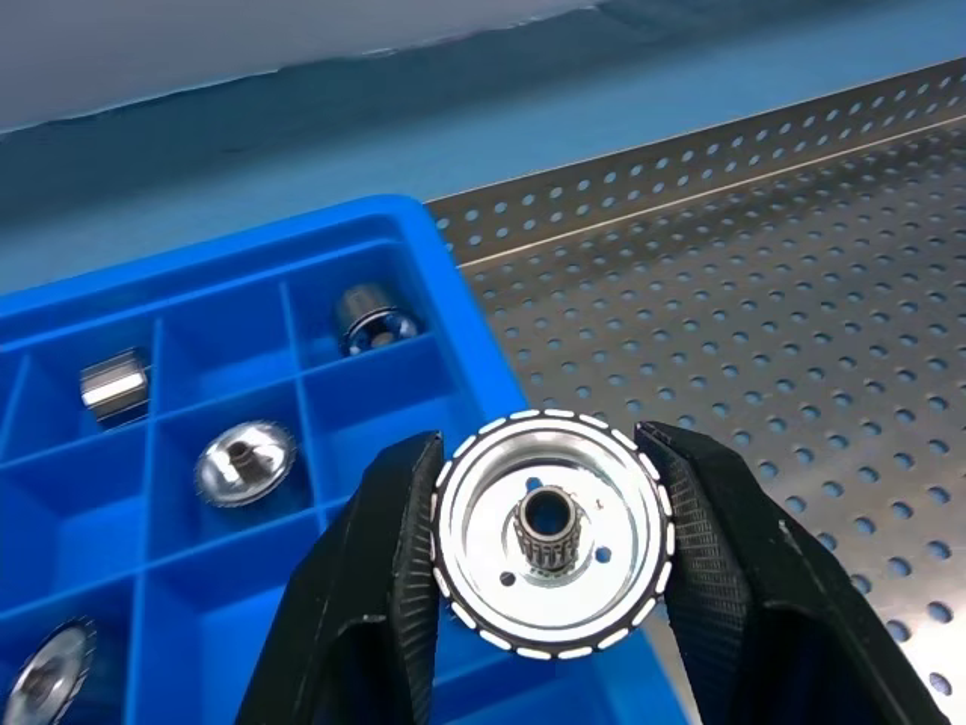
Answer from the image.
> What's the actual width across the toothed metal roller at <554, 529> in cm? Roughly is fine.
roughly 3 cm
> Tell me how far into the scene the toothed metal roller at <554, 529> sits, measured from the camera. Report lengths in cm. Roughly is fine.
Around 8 cm.
